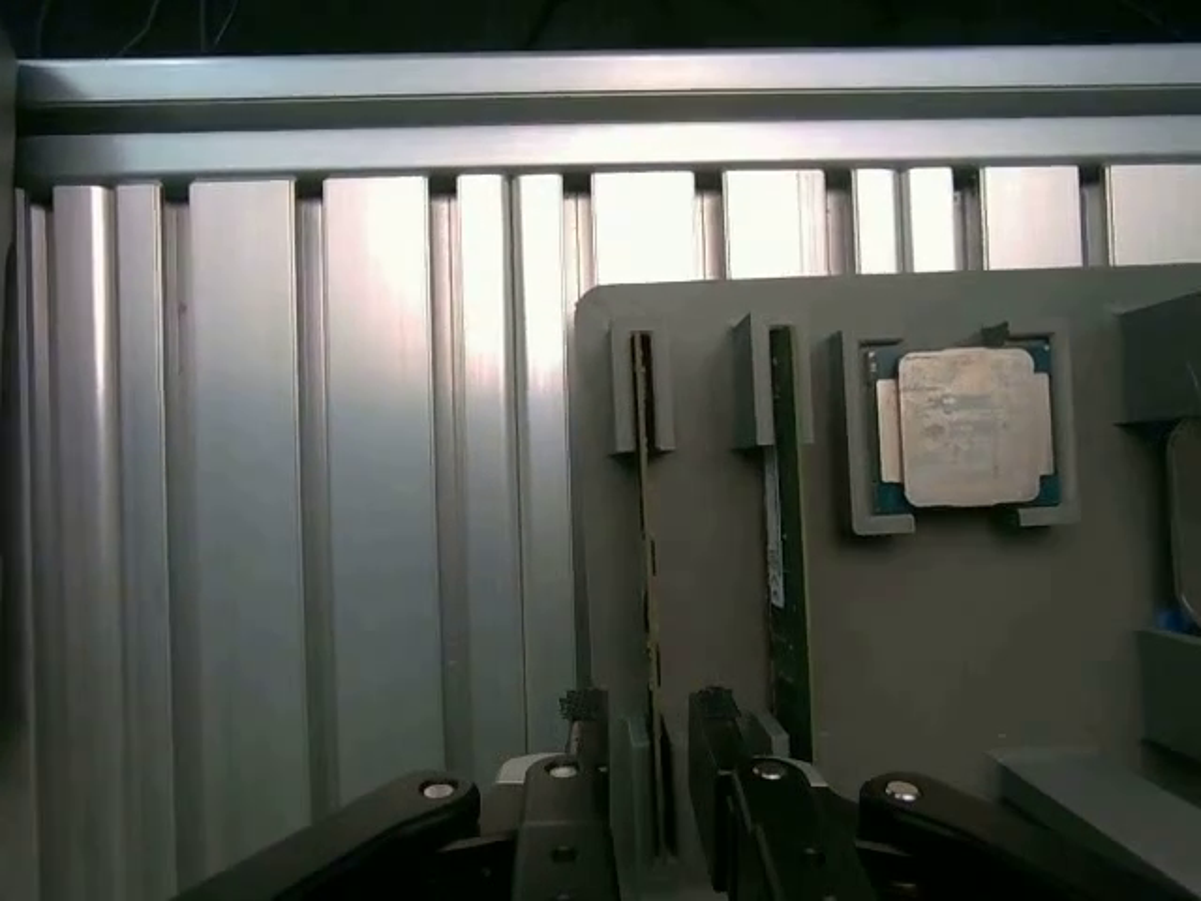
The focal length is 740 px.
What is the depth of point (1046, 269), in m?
0.219
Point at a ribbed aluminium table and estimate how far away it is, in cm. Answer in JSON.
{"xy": [282, 470], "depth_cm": 21.8}
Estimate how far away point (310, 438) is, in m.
0.220
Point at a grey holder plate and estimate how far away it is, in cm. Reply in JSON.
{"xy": [714, 470], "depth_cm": 21.4}
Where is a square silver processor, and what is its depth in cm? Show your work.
Position in the image: (967, 430)
Endpoints: (880, 432), (1050, 423)
Apparent size = sqrt((1050 - 880)^2 + (432 - 423)^2) = 170 px
Real size ≈ 4.8 cm
Depth = focal length * real size / apparent size = 740 * 4.8 / 170 = 20.9 cm
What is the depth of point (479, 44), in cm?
106.0
